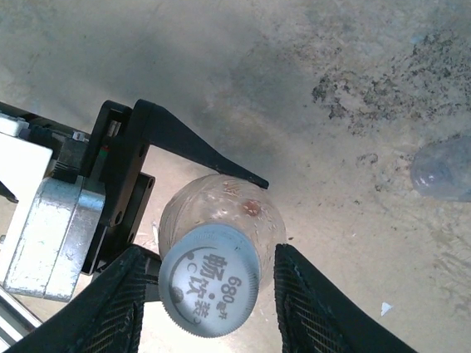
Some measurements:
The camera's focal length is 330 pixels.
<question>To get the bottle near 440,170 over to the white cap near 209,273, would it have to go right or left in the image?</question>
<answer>Left</answer>
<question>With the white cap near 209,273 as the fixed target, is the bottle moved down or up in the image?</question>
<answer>Down</answer>
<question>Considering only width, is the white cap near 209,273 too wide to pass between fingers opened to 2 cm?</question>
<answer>Yes</answer>
